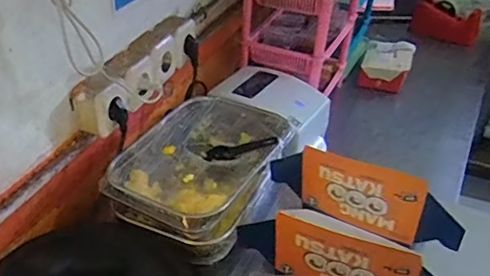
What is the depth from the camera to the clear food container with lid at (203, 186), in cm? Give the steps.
Edge pixels: (279, 114), (194, 263)
Real size across the view ≈ 28.7 cm
Size in pixels = √((279 - 194)² + (263 - 114)²) = 172 px
Focal length ≈ 520 px
Depth = focal length × real size / size in pixels = 520 × 28.7 / 172 = 86.8 cm
